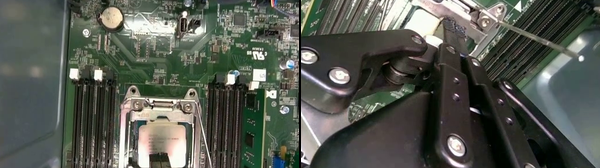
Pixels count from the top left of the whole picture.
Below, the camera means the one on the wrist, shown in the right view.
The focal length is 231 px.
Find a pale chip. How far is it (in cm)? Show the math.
Location: (417, 21)
Edges: (411, 17), (434, 31)
Apparent size = sqrt((434 - 411)^2 + (31 - 17)^2) = 27 px
Actual size ≈ 1.9 cm
Distance from the camera = focal length * actual size / apparent size = 231 * 1.9 / 27 = 16.3 cm
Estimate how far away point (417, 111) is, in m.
0.077
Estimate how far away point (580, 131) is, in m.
0.139
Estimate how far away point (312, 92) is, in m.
0.065
